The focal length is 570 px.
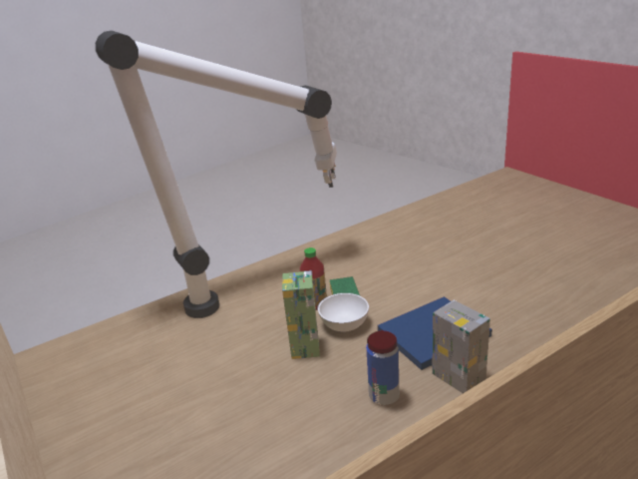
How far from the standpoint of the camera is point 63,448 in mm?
1141

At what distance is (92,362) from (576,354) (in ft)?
3.570

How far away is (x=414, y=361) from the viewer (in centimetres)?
127.0

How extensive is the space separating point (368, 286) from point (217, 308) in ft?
1.363

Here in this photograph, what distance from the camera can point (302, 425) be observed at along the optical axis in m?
1.141

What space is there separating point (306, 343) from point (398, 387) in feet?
0.808

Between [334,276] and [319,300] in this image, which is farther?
[334,276]

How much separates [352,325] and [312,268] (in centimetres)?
18.2

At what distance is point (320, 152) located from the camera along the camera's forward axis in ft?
5.000

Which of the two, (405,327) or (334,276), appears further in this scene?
(334,276)

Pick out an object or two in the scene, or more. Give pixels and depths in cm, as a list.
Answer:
- bowl (343, 311): 145.8 cm
- box (460, 345): 113.4 cm
- jar (383, 367): 111.8 cm

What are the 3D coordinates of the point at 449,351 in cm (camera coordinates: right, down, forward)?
(26.8, 23.1, 116.8)

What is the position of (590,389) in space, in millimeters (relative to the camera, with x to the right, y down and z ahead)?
(427, 236, 890)

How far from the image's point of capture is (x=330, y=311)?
1450 mm

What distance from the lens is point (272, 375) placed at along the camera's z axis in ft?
4.202

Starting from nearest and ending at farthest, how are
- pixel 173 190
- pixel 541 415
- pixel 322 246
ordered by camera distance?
pixel 541 415, pixel 173 190, pixel 322 246

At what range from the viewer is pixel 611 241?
167.3 cm

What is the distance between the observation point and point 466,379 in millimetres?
1156
